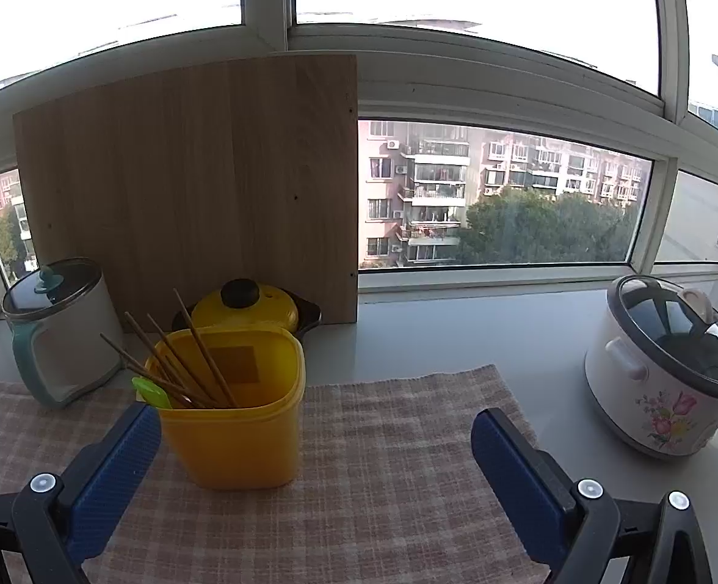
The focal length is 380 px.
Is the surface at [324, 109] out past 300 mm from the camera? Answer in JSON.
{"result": true}

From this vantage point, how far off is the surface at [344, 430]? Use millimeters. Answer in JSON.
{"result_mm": 425}

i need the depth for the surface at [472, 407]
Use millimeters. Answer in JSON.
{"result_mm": 461}

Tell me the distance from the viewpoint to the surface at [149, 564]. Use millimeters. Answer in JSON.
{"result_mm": 247}

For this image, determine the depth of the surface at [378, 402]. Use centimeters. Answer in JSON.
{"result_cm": 46.4}

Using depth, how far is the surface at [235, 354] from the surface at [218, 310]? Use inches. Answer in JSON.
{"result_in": 4.2}

